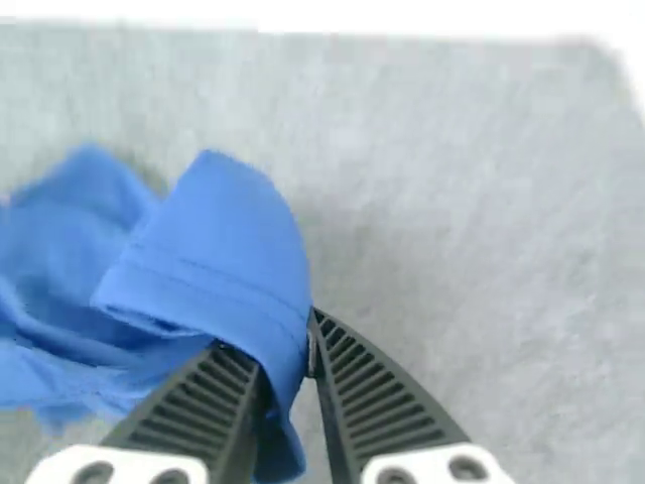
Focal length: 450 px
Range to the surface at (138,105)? Approximately 0.363 m.
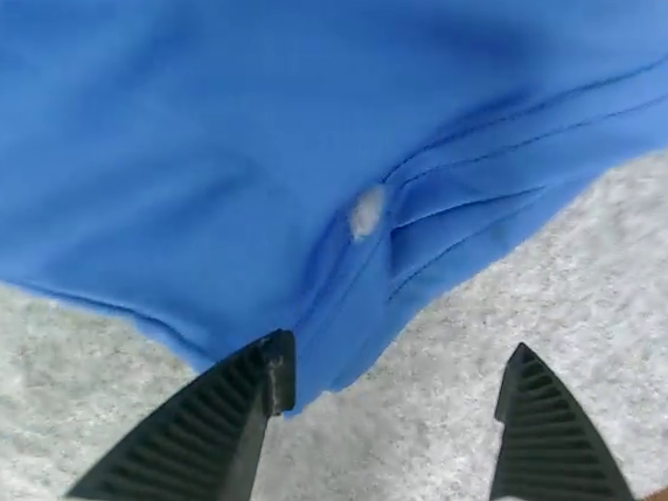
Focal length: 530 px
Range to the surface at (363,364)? Approximately 0.185 m.
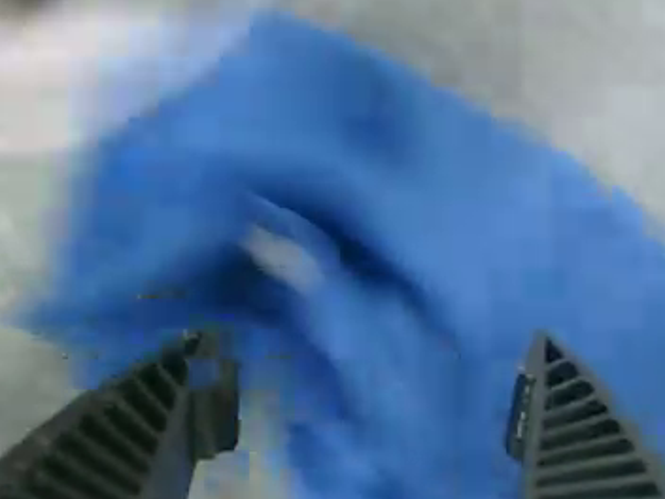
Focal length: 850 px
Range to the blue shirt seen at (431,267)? Approximately 0.250 m.
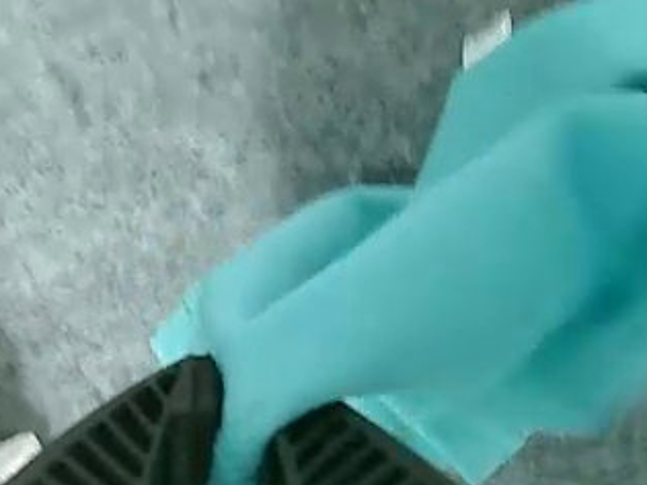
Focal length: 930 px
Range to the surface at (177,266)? Approximately 0.258 m.
